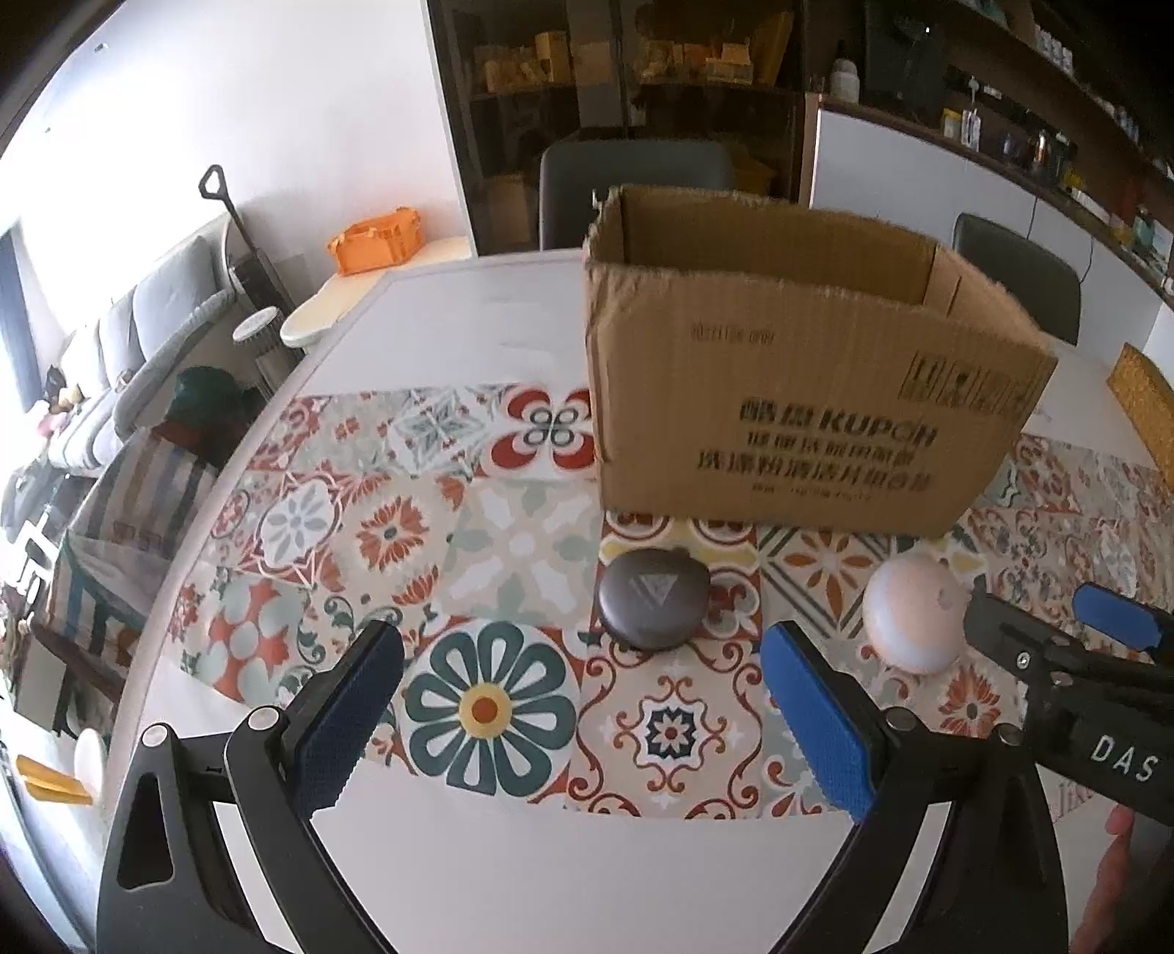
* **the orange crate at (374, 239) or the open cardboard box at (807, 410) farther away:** orange crate
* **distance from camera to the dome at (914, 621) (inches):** 6.9
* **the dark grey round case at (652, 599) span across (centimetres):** 5.5
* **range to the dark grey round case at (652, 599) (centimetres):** 20.6
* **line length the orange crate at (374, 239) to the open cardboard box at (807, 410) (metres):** 1.472
